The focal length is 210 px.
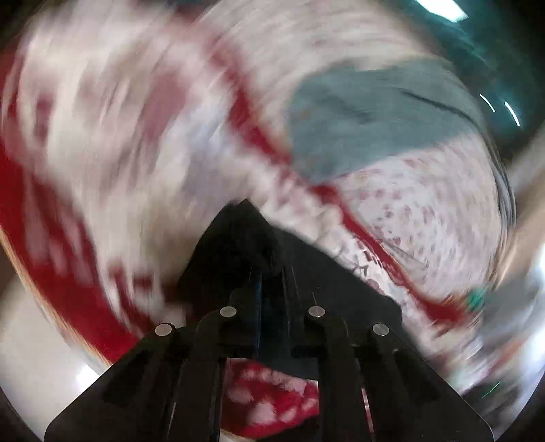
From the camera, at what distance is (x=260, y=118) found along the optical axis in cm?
44.2

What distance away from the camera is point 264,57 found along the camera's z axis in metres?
0.412

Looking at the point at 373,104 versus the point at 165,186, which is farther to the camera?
the point at 373,104

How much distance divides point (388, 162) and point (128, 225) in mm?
573

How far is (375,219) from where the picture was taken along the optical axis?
519mm

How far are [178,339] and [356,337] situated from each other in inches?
2.89

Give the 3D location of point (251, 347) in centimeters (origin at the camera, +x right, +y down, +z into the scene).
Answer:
(-0.7, 4.6, 6.7)

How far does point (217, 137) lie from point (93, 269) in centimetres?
28.5

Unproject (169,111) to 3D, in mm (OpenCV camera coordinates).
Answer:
(-128, -142, 218)

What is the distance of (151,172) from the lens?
21.6 cm

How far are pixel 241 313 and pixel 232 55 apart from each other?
0.477m

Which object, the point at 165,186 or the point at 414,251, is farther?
the point at 414,251

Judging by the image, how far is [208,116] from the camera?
294mm

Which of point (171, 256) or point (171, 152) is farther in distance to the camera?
point (171, 152)

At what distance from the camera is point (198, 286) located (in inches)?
6.23

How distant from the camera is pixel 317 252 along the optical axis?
253 millimetres

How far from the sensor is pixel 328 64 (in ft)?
1.328

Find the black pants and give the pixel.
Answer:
[238, 245]
